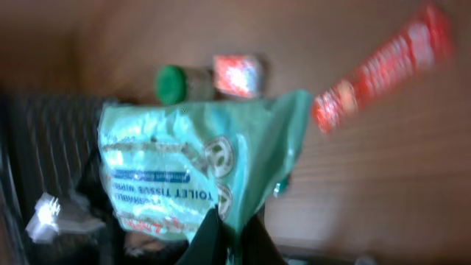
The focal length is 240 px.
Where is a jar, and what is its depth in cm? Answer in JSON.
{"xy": [184, 83], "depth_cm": 38.8}
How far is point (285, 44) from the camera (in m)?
0.35
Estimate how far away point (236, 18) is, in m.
0.41
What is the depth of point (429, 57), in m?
0.25
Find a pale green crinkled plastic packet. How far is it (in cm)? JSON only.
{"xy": [196, 155], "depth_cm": 9.0}
